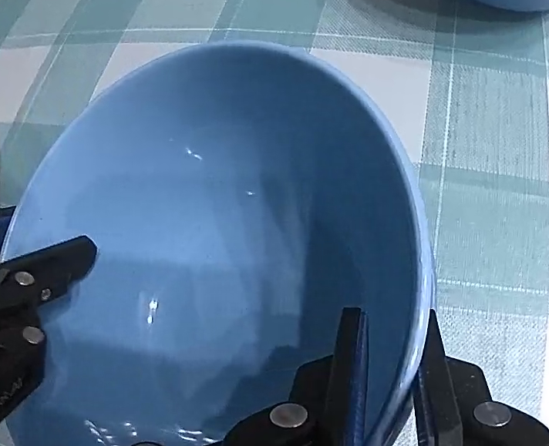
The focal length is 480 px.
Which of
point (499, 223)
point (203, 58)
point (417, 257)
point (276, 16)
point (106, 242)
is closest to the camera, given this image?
point (417, 257)

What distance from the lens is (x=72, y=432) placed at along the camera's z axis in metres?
0.164

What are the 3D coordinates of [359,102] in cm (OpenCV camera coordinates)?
(2.4, -3.5, 13.3)

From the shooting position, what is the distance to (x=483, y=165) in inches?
9.32

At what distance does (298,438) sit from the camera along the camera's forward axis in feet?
0.249

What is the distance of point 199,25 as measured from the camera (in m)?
0.316

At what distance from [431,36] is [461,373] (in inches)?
9.74

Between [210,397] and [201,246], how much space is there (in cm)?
6.7

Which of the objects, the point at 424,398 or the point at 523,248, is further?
the point at 523,248

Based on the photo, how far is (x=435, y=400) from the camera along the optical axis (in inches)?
3.19

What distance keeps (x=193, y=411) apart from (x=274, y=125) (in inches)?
4.90

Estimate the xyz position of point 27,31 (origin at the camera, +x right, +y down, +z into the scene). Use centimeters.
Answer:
(-23.7, -16.7, 36.7)

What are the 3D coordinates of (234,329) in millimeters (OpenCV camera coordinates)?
(-19, 46, 206)

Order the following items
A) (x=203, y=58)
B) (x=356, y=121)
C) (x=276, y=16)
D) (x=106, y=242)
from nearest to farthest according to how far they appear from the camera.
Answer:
(x=356, y=121) < (x=203, y=58) < (x=106, y=242) < (x=276, y=16)

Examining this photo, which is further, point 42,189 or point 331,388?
point 42,189

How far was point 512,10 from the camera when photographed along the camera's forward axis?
0.271 m

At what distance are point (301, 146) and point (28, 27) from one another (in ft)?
1.135

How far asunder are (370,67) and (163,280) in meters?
0.174

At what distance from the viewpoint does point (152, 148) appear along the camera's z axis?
0.197 m

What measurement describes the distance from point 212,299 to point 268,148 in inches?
2.84

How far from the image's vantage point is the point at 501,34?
26.5cm

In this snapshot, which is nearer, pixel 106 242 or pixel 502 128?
pixel 106 242

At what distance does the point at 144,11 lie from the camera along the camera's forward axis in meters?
0.336
